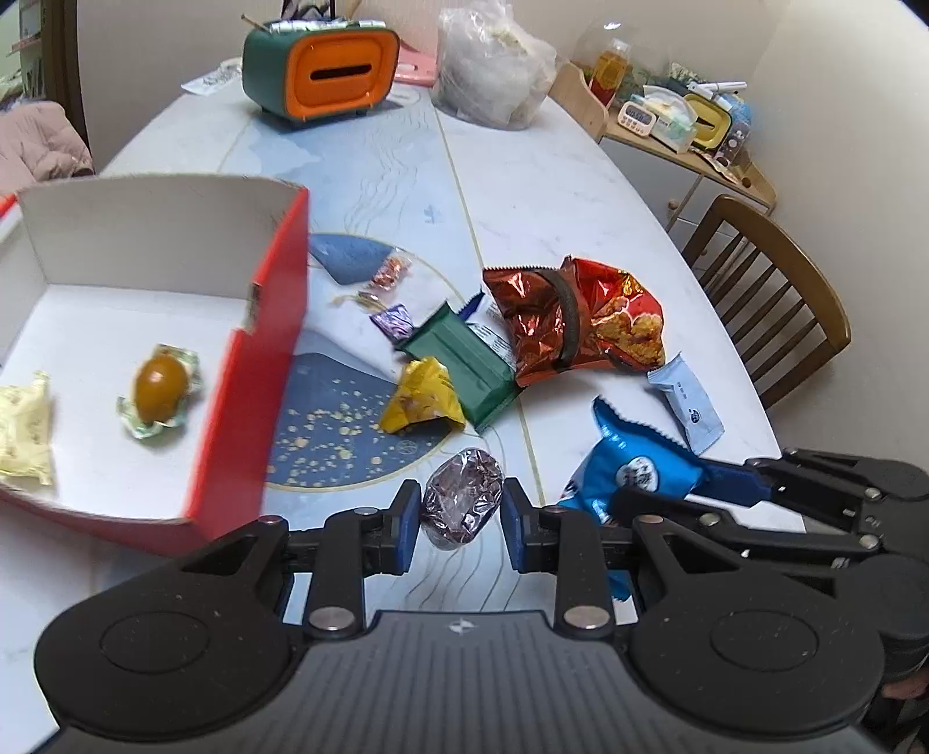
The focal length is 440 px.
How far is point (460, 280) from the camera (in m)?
0.376
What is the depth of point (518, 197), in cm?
49.3
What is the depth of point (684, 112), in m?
0.726
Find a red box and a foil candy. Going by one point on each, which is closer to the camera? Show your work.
Red box: pixel (244, 406), depth: about 18.0 cm
Foil candy: pixel (463, 500), depth: about 13.8 cm
Depths: 13.8 < 18.0
Closer to the camera: foil candy
